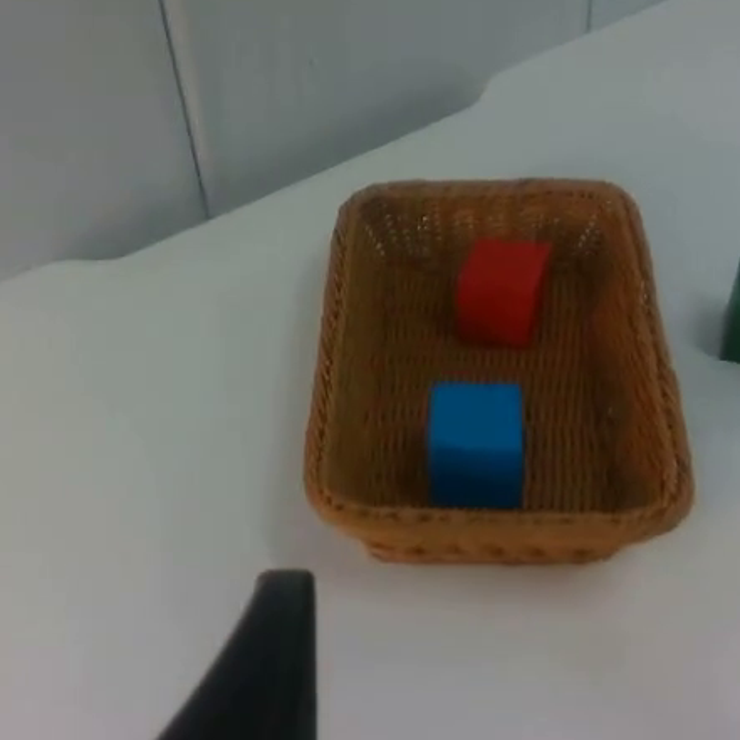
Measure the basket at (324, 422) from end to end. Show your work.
Real span ≈ 19.5 cm
Opposite edges: (316, 372), (673, 372)
Span in the image = 673 - 316 = 357 px
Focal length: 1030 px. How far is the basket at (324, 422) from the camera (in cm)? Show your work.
Distance = focal length * real span / span in the image = 1030 * 19.5 / 357 = 56.3 cm
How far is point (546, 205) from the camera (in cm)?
68.9
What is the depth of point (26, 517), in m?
0.61
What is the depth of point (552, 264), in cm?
70.5
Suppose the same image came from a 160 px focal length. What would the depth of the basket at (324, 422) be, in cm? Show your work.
Distance = focal length * real span / span in the image = 160 * 19.5 / 357 = 8.7 cm
